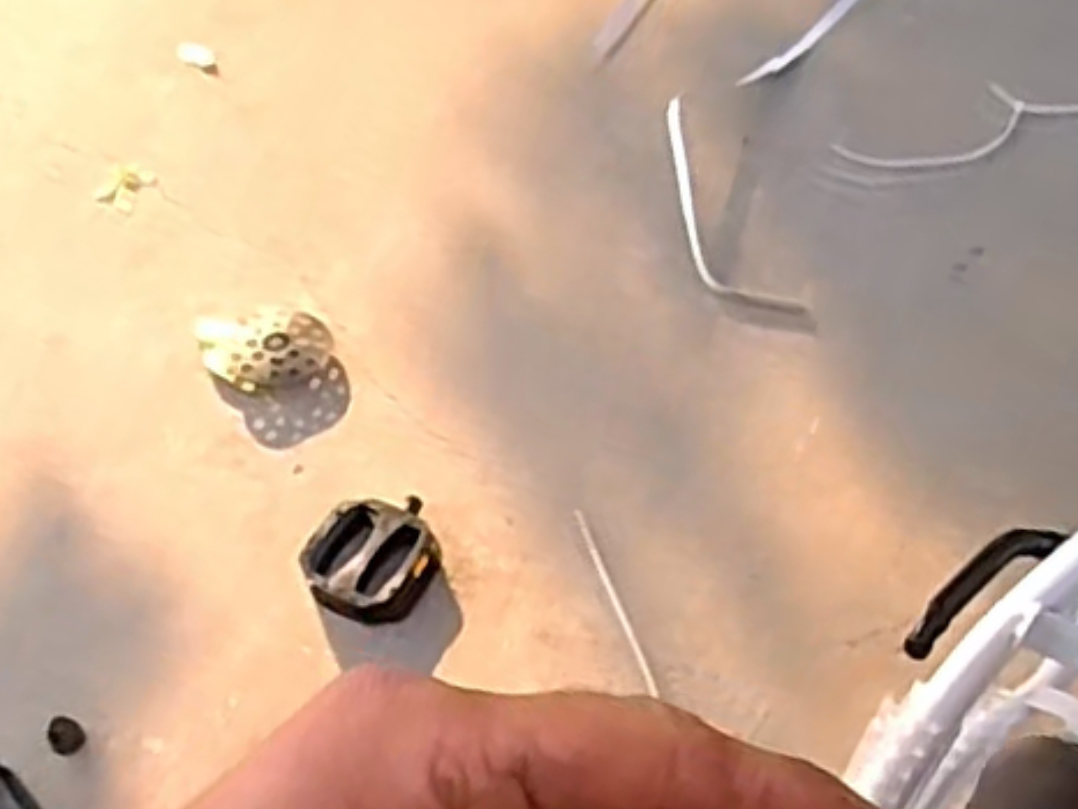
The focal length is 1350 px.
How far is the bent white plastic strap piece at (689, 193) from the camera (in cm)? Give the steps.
Endpoints: (670, 98), (803, 319)
Physical span ≈ 19.3 cm
Span in the image = sqrt((803 - 670)^2 + (319 - 98)^2) = 258 px
Depth = focal length * physical span / span in the image = 1350 * 19.3 / 258 = 101.0 cm
